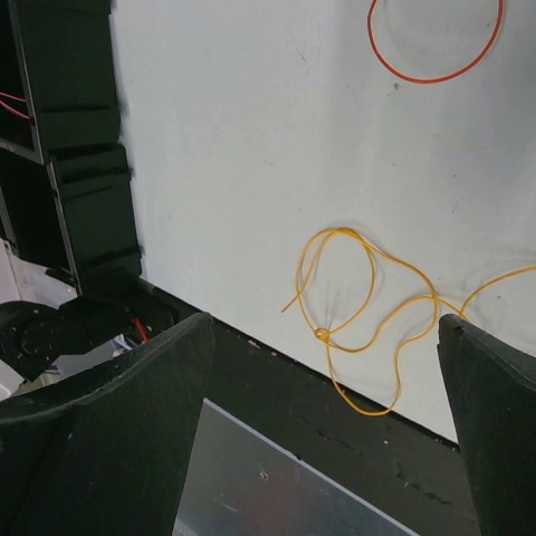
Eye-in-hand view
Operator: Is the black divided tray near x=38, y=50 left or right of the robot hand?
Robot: Left.
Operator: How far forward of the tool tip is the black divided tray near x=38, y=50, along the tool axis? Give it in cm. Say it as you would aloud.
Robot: Twenty-five centimetres.
